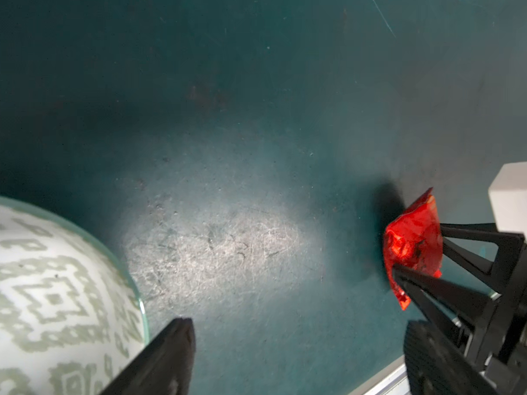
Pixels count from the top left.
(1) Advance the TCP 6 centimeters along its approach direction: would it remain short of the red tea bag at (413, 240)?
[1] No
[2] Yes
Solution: 2
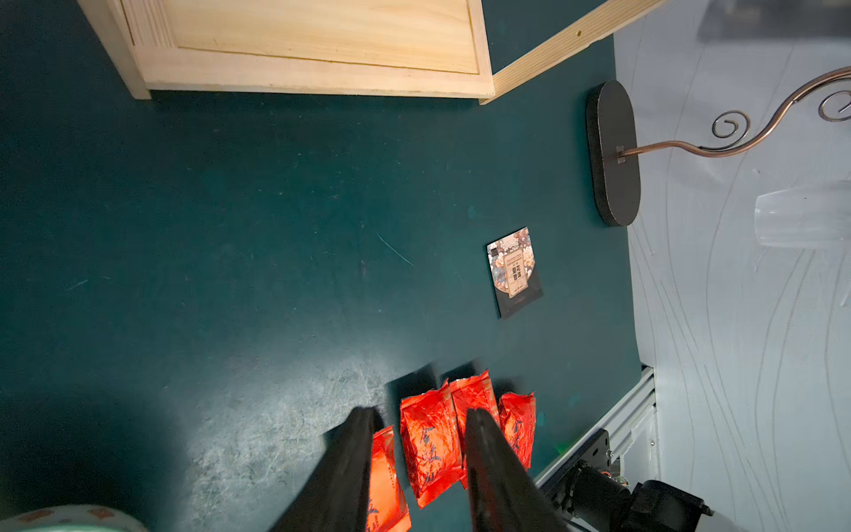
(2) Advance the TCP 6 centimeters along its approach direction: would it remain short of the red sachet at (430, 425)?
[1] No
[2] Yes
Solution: 2
